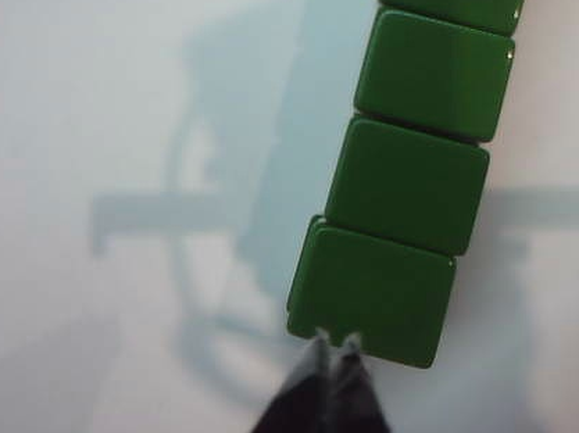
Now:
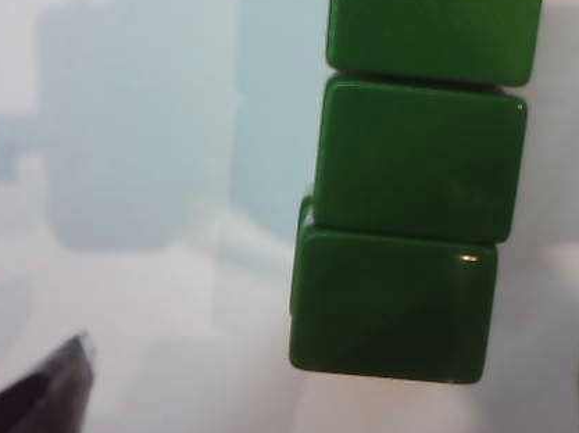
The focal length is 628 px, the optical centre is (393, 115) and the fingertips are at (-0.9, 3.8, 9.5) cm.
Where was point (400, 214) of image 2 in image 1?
[388, 222]
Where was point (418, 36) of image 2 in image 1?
[420, 96]
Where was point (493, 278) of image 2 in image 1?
[450, 284]
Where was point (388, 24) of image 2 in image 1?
[400, 84]
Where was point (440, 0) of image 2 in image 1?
[438, 74]
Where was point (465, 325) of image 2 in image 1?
[426, 316]
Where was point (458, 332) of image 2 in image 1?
[420, 321]
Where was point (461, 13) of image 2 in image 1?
[451, 84]
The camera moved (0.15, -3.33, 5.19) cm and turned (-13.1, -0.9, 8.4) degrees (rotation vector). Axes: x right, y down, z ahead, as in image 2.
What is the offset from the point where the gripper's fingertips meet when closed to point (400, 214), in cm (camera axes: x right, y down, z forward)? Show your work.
Same point in image 1: (388, 222)
Lens distortion: small
Corrected for the turn = (388, 222) rotated by (13.1, 0.9, -8.4) degrees = (403, 77)
Shift in y = 77 - 214 = -137 px
Pixels from centre = 77 - 115 = -38 px
Depth = (focal length · move down - pixels from centre · move ahead) / shift = (628 · (-3.33) - (-38) · 5.19) / (-137) = (-2091.24 - (-197.22)) / (-137) = -1894.02 / (-137) = 13.8 cm
Right of the camera = (x - centre x) · depth / focal length = (400 - 393) · 13.8 / 628 = 0.2 cm
Down from the camera = (y - centre y) · depth / focal length = (214 - 115) · 13.8 / 628 = 2.2 cm
From the fingertips = (right, down, depth) - fingertips = (0.2, 2.2, 13.8) - (-0.9, 3.8, 9.5) = (1.1, -1.6, 4.3) cm
Between the fingers? no
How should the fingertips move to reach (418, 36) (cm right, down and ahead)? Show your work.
Same point in image 1: (420, 96)
Lens distortion: small
Corrected for the turn = (420, 96) rotated by (13.1, 0.9, -8.4) degrees = (417, -56)
Shift in y = -56 - 36 = -92 px
Pixels from centre = -56 - 115 = -171 px
Depth = (focal length · move down - pixels from centre · move ahead) / shift = (628 · (-3.33) - (-171) · 5.19) / (-92) = (-2091.24 - (-887.49)) / (-92) = -1203.75 / (-92) = 13.1 cm
Right of the camera = (x - centre x) · depth / focal length = (418 - 393) · 13.1 / 628 = 0.5 cm
Down from the camera = (y - centre y) · depth / focal length = (36 - 115) · 13.1 / 628 = -1.6 cm
From the fingertips = (right, down, depth) - fingertips = (0.5, -1.6, 13.1) - (-0.9, 3.8, 9.5) = (1.4, -5.4, 3.6) cm
Between the fingers? no
